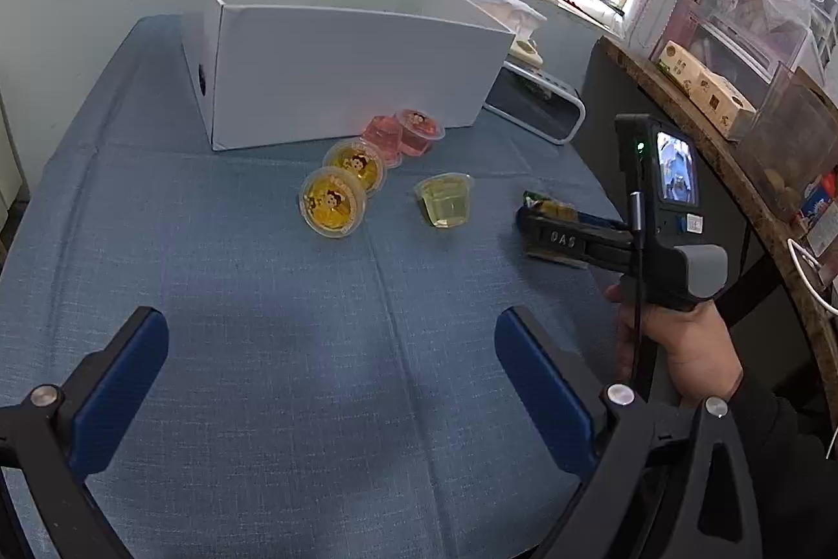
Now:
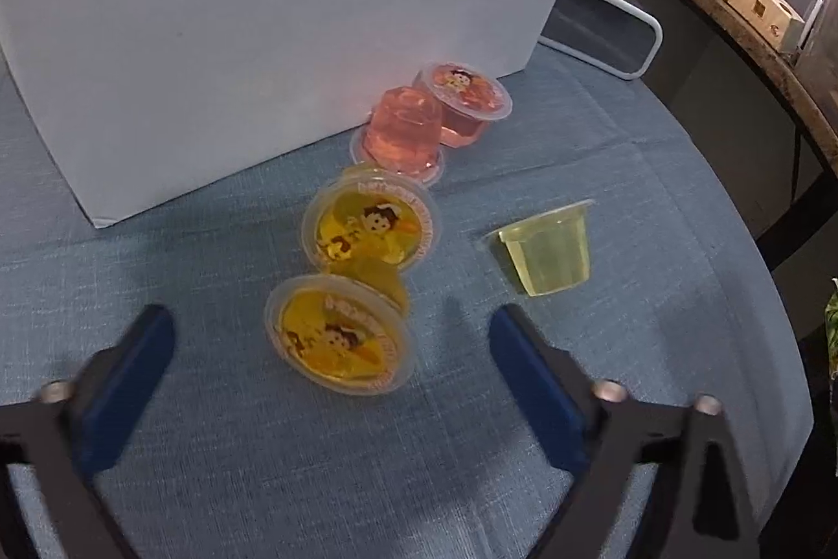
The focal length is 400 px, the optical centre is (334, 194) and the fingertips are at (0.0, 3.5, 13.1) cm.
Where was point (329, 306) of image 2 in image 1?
[332, 181]
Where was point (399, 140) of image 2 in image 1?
[376, 142]
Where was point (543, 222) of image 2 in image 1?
[444, 181]
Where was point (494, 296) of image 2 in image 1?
[414, 222]
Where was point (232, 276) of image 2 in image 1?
[284, 184]
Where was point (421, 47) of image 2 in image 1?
[397, 98]
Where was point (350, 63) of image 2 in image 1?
[358, 99]
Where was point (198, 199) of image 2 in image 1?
[271, 150]
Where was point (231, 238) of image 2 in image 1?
[285, 168]
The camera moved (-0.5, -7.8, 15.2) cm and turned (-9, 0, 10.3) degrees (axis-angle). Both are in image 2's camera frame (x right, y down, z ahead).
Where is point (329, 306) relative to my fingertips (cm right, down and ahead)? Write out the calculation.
Match in image 1: (332, 181)
Lens distortion: small
With the camera's turn undone = (332, 181) rotated by (9, 0, -10.3) degrees = (324, 118)
Shift in y = 118 - 306 = -188 px
Pixels from centre = 118 - 194 = -76 px
Depth = (focal length × move down - pixels from centre × move ahead) / shift = (400 × (-7.8) - (-76) × 15.2) / (-188) = (-3120 - (-1155.2)) / (-188) = -1964.8 / (-188) = 10.5 cm
Right of the camera = (x - centre x) × depth / focal length = (329 - 334) × 10.5 / 400 = -0.1 cm
Down from the camera = (y - centre y) × depth / focal length = (306 - 194) × 10.5 / 400 = 2.9 cm
Offset = (right, down, depth) - fingertips = (-0.1, 2.9, 10.5) - (0.0, 3.5, 13.1) = (-0.1, -0.6, -2.6) cm
Would closing now pinch that exact spot? maybe
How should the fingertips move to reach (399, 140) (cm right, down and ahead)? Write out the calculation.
Match in image 1: (376, 142)
Lens distortion: small
With the camera's turn undone = (376, 142) rotated by (9, 0, -10.3) degrees = (361, 70)
Shift in y = 70 - 140 = -70 px
Pixels from centre = 70 - 194 = -124 px
Depth = (focal length × move down - pixels from centre × move ahead) / shift = (400 × (-7.8) - (-124) × 15.2) / (-70) = (-3120 - (-1884.8)) / (-70) = -1235.2 / (-70) = 17.6 cm
Right of the camera = (x - centre x) × depth / focal length = (399 - 334) × 17.6 / 400 = 2.9 cm
Down from the camera = (y - centre y) × depth / focal length = (140 - 194) × 17.6 / 400 = -2.4 cm
Offset = (right, down, depth) - fingertips = (2.9, -2.4, 17.6) - (0.0, 3.5, 13.1) = (2.9, -5.9, 4.5) cm
Would closing now pinch that exact spot? no
